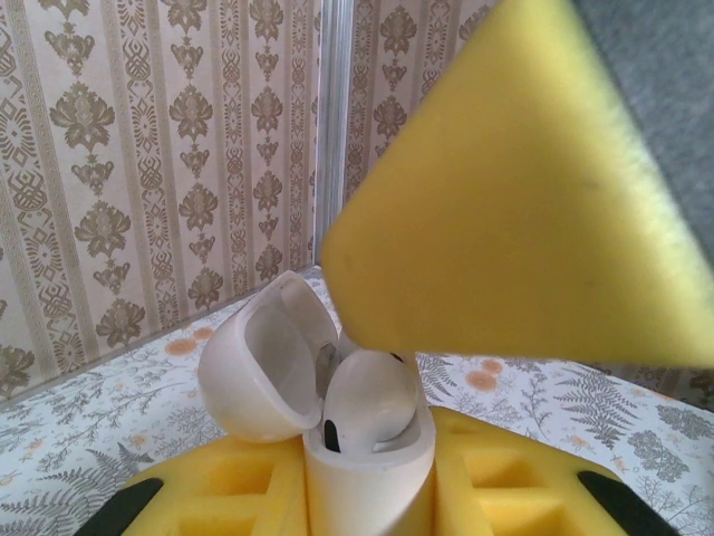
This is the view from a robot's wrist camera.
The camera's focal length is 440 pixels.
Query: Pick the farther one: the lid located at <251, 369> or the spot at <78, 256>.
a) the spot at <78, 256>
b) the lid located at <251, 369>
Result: a
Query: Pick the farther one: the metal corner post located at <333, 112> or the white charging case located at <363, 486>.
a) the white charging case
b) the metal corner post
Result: b
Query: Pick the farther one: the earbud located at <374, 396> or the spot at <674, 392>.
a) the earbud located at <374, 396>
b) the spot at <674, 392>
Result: b
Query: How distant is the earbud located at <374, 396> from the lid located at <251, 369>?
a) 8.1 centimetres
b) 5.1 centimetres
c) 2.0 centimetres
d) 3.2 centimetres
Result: c
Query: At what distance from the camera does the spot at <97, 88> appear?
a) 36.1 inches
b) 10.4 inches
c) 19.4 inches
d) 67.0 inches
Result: c
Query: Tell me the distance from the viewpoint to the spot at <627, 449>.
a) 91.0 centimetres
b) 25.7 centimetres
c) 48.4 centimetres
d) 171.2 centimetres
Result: c
